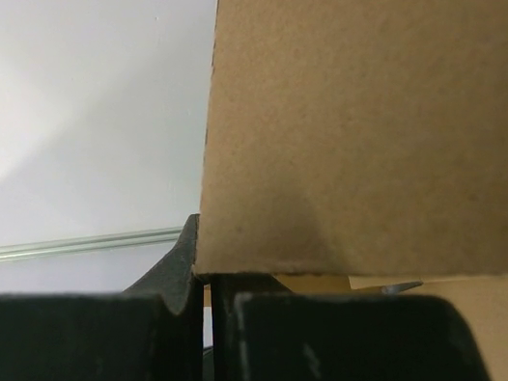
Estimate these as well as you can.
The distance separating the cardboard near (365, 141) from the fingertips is 8 cm.
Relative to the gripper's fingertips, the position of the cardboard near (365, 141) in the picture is higher.
